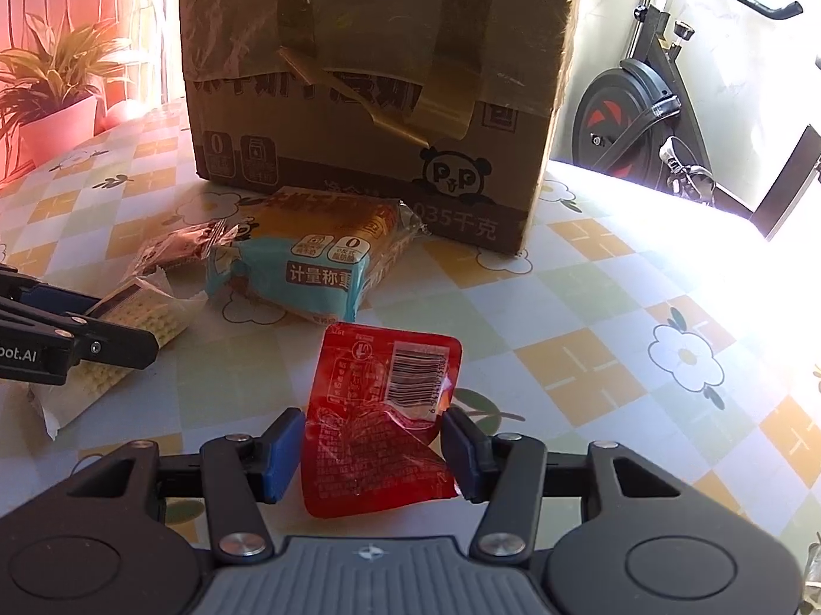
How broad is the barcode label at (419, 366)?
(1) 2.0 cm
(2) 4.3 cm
1

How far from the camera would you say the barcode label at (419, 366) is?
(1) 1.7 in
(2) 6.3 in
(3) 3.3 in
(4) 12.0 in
2

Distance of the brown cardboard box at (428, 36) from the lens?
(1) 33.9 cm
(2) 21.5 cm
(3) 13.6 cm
2

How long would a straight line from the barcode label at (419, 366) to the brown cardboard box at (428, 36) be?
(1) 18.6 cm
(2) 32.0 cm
1

